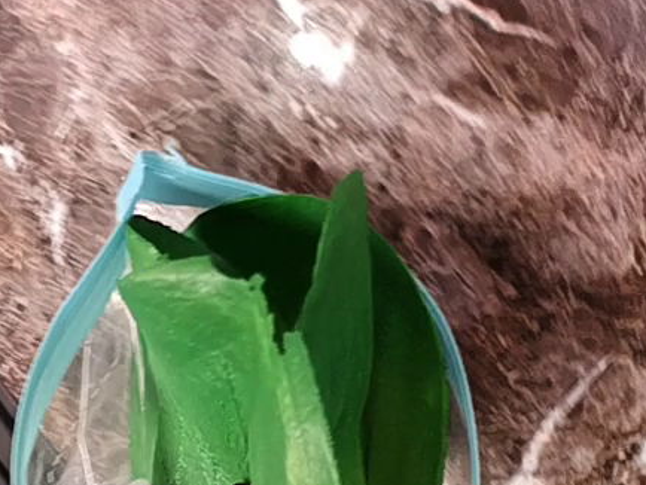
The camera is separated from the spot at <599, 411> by 0.137 m.
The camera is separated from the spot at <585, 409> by 0.138 m.
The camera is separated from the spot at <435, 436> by 0.112 m.
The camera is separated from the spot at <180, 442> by 0.099 m.
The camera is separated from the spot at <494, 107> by 0.144 m.
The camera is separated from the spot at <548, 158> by 0.141 m.
